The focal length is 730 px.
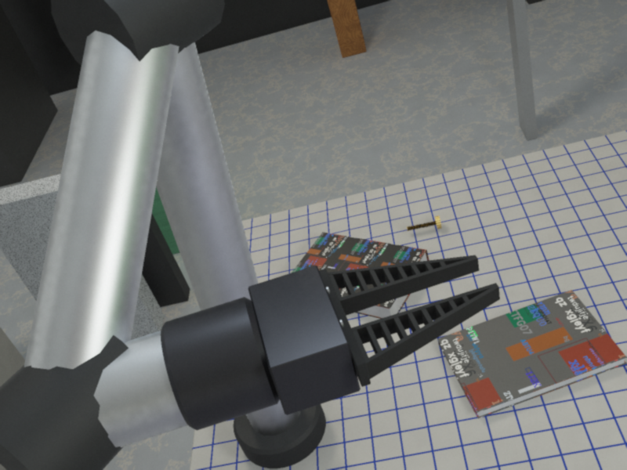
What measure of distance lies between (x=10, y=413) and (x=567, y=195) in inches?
33.66

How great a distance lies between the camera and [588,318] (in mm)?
863

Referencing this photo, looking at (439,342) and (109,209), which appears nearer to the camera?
(109,209)

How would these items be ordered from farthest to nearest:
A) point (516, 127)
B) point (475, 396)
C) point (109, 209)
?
point (516, 127), point (475, 396), point (109, 209)

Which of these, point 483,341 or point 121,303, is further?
point 483,341

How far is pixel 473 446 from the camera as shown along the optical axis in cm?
78.6

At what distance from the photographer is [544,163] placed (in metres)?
1.13

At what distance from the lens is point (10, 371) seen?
1.93 m

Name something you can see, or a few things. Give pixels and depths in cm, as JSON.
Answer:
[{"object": "bolt", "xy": [426, 225], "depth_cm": 107.4}, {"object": "book", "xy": [529, 353], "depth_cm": 84.6}]

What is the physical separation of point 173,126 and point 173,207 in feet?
0.28

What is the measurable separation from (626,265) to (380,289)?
56.8 cm

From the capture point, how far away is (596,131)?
2.53m

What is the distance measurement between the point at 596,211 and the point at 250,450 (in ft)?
1.88

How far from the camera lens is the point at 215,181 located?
1.944 feet

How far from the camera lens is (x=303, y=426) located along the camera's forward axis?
821mm

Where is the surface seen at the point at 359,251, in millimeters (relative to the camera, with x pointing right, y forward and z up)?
(65, 1047, -23)

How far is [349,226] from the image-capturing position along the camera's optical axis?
1138mm

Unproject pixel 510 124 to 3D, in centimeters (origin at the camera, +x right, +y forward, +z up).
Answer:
(72.5, 270.0, 40.5)
